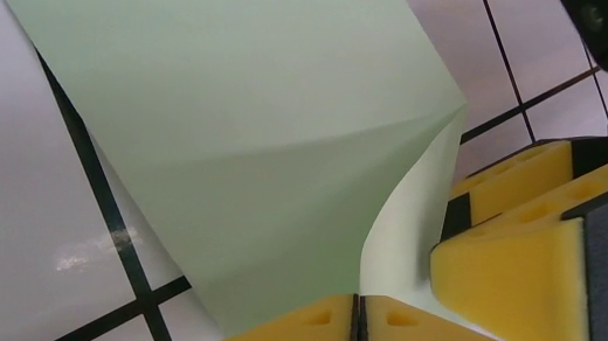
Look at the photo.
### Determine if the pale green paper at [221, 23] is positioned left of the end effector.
Yep

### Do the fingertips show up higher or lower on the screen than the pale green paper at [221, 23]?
Lower

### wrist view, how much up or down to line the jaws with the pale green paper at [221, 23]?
Up by 43 millimeters

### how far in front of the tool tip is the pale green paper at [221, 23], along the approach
About 78 millimeters

